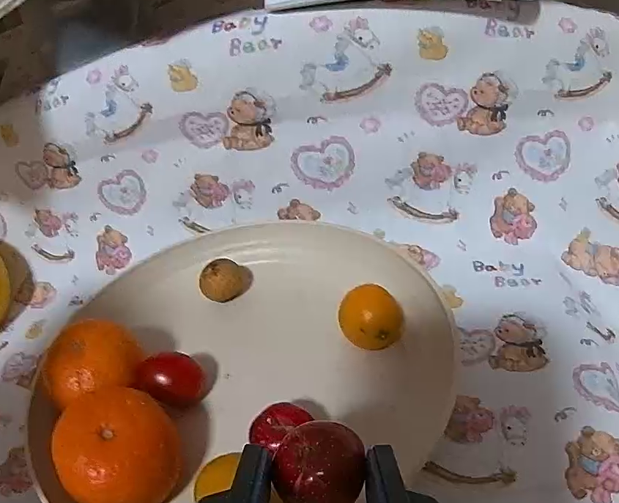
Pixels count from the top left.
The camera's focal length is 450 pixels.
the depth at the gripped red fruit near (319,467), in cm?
around 10.4 cm
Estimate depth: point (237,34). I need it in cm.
around 21.9 cm
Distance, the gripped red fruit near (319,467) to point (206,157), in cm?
around 20.3 cm
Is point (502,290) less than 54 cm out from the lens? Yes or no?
yes
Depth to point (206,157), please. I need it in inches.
around 10.3 in
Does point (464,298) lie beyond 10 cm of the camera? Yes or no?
yes
